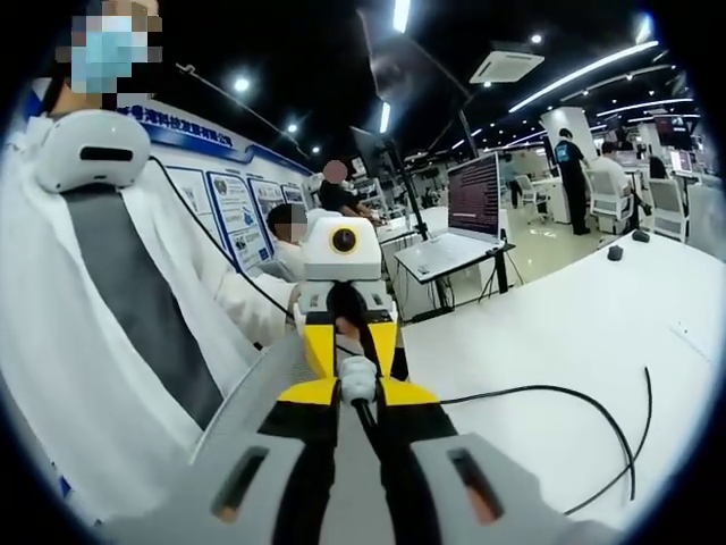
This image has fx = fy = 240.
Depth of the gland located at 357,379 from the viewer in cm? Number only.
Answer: 11
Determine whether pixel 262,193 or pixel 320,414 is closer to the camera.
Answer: pixel 320,414
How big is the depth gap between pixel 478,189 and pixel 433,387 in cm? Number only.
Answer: 22
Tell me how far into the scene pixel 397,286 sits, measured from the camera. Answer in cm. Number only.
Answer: 192
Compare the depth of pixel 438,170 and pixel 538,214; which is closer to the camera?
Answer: pixel 538,214
